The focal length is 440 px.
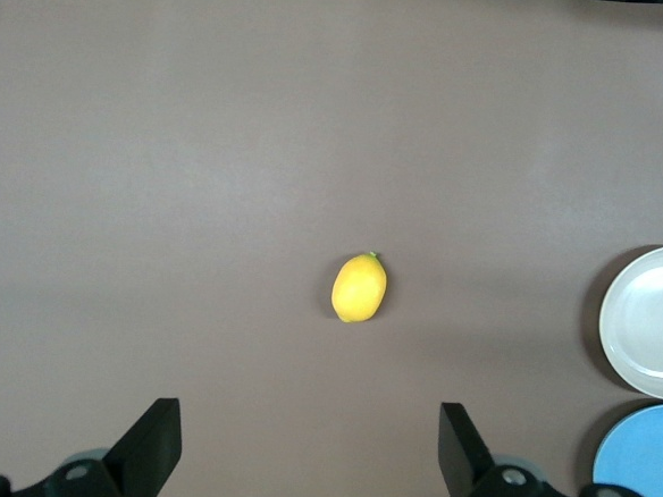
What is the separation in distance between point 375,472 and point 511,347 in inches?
9.82

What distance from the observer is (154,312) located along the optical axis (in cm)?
60.1

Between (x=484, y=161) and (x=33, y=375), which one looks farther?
(x=33, y=375)

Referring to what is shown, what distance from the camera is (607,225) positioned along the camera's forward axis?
0.560 metres

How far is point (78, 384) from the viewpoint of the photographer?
2.004 feet

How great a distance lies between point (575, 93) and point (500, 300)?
0.281 meters

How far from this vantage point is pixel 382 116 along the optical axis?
0.573 m

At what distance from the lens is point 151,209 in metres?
0.596

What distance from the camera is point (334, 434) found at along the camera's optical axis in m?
0.591

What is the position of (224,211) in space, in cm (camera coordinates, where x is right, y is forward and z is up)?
(-14.3, 59.0, 4.9)

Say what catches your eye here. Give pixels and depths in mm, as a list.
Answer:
- beige plate (653,322): 546 mm

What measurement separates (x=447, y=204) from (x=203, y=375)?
1.312ft

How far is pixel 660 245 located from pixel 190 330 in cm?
62.9

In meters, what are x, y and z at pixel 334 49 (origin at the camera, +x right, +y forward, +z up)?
(0.004, 0.574, 0.258)

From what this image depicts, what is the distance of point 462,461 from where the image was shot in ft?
0.393

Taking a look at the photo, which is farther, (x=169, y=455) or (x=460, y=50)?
(x=460, y=50)

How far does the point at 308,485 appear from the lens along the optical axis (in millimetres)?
595

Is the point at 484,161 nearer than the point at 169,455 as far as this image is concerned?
No
